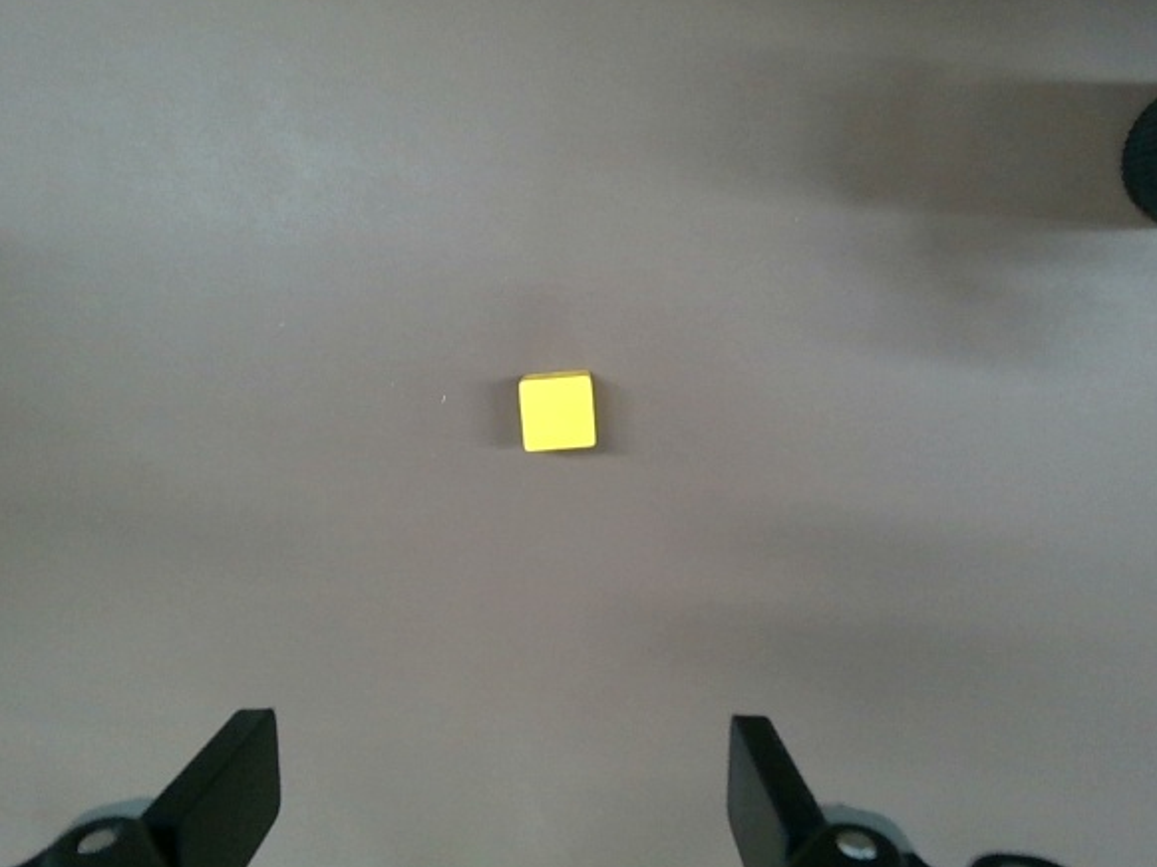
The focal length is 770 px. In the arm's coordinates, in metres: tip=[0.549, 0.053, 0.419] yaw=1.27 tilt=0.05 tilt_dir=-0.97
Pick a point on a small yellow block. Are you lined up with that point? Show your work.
Small yellow block: pixel (559, 410)
Going straight down, the gripper lands at: (559, 451)
Gap right in the picture ≈ 0.000 m
Gap up in the picture ≈ 0.029 m
Picture right, in the arm's axes = (cos(yaw), sin(yaw)) = (cos(1.27), sin(1.27)) = (0.296, 0.955)
Picture up, in the arm's axes = (-sin(yaw), cos(yaw)) = (-0.955, 0.296)
Move = gap right * picture right + gap up * picture up = 0.000 * (0.296, 0.955) + 0.029 * (-0.955, 0.296) = (-0.028, 0.009) m
Target = tip + move = (0.549, 0.053) + (-0.028, 0.009) = (0.521, 0.062) m
Length of the move = sqrt((-0.028)^2 + 0.009^2) = 0.029 m
Lined up (within 0.02 m)? 0.029 >= 0.02, so no
